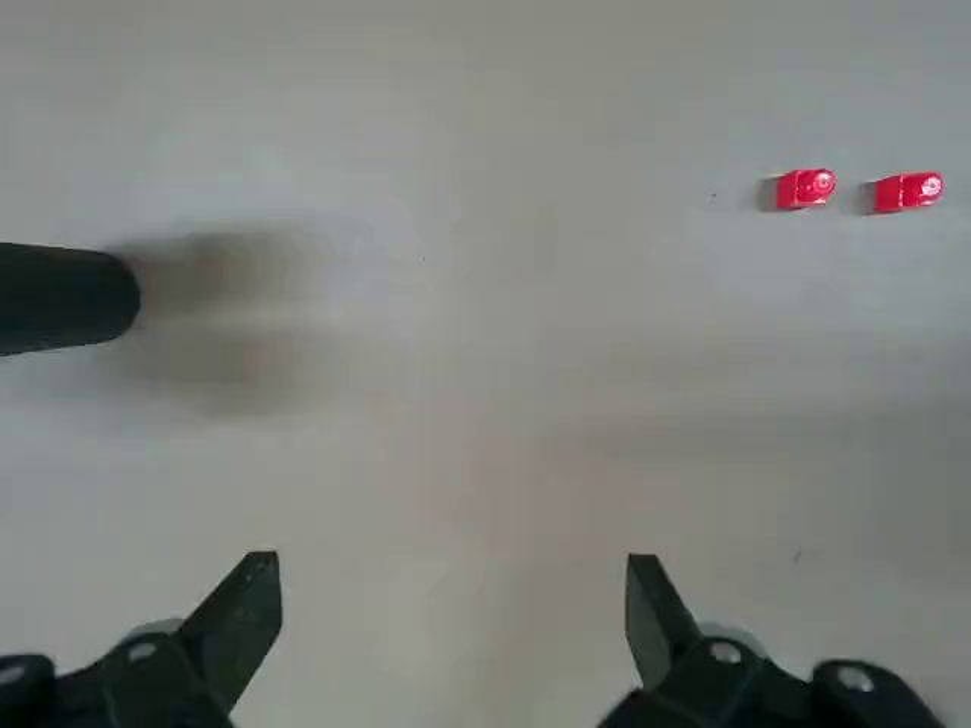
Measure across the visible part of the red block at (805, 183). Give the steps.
True size ≈ 3.3 cm
Opposite edges: (805, 169), (807, 206)
Apparent size = √((807 - 805)² + (206 - 169)²) = 37 px
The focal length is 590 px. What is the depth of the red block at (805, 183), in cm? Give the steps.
Distance = focal length × true size / apparent size = 590 × 3.3 / 37 = 52.6 cm
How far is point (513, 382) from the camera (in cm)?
63.6
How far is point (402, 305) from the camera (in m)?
0.617
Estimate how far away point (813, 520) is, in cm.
65.4
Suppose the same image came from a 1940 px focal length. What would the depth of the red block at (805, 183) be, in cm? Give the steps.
Distance = focal length × true size / apparent size = 1940 × 3.3 / 37 = 173.0 cm
